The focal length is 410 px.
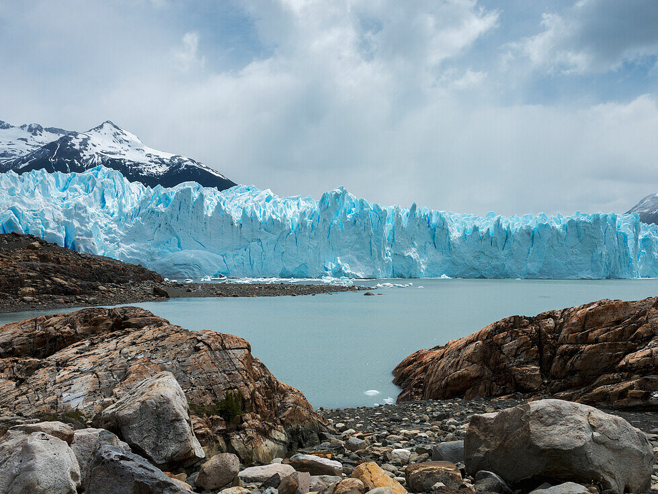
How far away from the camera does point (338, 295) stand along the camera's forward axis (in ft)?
85.7

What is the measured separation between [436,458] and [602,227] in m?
45.6

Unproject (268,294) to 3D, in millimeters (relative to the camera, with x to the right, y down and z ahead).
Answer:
(-3688, 2898, 25082)

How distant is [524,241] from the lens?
42.3m

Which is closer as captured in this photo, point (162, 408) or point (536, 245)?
point (162, 408)

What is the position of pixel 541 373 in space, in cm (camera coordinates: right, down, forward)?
(258, 154, 492)

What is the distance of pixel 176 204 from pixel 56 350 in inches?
1417

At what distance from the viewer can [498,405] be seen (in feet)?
14.8

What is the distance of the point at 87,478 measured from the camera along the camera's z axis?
6.05ft

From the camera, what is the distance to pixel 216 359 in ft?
10.8

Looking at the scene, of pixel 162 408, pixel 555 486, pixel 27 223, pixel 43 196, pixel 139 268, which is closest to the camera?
pixel 555 486

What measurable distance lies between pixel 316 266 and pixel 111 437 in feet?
127

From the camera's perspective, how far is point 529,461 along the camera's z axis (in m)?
2.19

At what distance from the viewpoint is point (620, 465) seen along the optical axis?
2092 millimetres

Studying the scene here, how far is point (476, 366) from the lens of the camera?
5.32 m

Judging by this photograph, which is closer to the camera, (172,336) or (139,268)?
(172,336)

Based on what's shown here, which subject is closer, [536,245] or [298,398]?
[298,398]

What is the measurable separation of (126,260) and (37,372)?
119 feet

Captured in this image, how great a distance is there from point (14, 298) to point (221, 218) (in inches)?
912

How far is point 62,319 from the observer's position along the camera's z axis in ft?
14.7

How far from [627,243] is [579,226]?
6.81 meters

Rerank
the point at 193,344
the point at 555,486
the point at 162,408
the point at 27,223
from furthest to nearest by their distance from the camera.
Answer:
the point at 27,223
the point at 193,344
the point at 162,408
the point at 555,486

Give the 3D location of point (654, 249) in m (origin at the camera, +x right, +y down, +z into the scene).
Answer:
(36.23, 0.27, 44.82)
